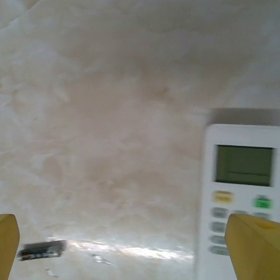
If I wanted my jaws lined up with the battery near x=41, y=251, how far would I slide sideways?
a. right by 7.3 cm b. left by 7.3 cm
b.
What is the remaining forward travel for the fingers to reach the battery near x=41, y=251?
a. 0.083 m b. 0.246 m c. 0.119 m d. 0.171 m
a.
